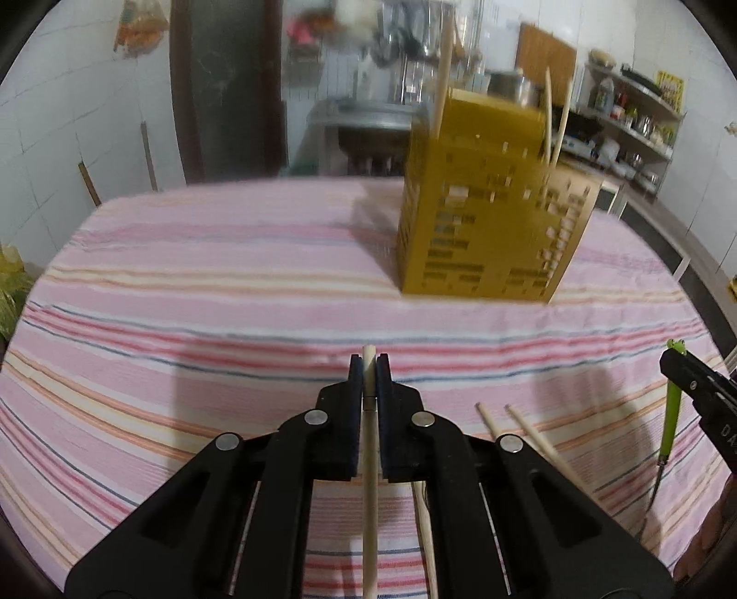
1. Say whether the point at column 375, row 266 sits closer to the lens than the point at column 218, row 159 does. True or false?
True
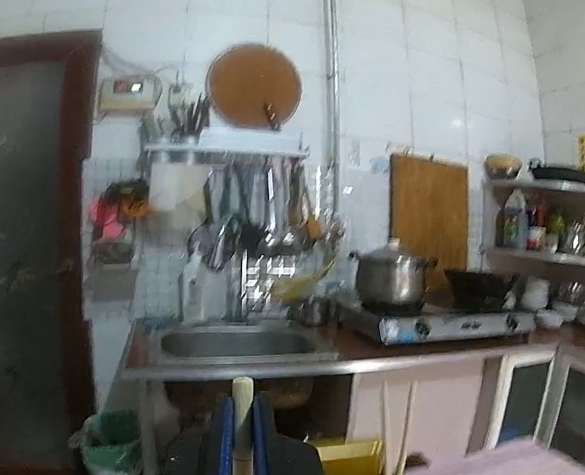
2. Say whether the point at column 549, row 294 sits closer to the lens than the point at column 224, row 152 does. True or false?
False
